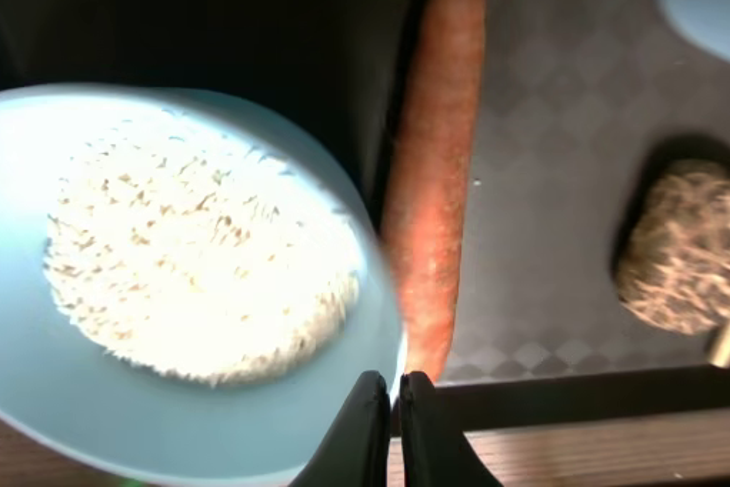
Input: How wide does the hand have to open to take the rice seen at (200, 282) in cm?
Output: 8.9 cm
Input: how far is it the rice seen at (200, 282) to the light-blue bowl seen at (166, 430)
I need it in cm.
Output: 4.9 cm
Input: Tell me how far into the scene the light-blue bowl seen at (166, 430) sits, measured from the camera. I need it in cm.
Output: 14.4 cm
